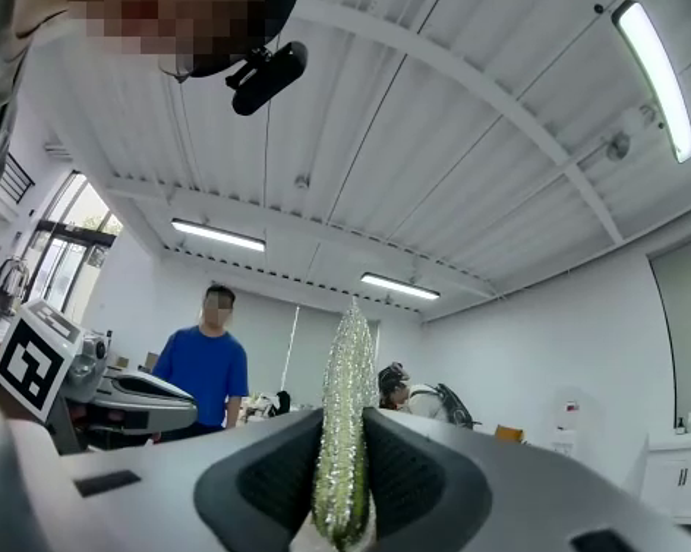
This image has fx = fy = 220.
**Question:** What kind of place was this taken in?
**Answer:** A white-walled indoor workspace

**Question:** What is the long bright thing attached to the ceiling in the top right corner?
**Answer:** It is a ceiling light.

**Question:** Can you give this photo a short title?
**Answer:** Gripper Holding a Shiny Object

**Question:** If I'm looking through this camera, how far away is the point at (419, 226)? Tell me briefly.
**Answer:** 7.6 feet from the camera.

**Question:** Say how far the point at (524, 382) is from the point located at (343, 413). Tell me briefly.
**Answer:** 11.4 feet

**Question:** Checking: how far is the point at (220, 439) from my camera right now? Tell me briefly.
**Answer:** Roughly 0.2 feet.

**Question:** Of the point located at (343, 413) and the point at (281, 296), which is a longer way from the camera? Tell me briefly.
**Answer:** The point at (281, 296) is the farther one.

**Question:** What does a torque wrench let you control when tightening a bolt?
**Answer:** The amount of torque applied

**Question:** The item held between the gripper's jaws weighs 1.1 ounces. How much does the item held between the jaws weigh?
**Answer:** It weighs 1.1 ounces.

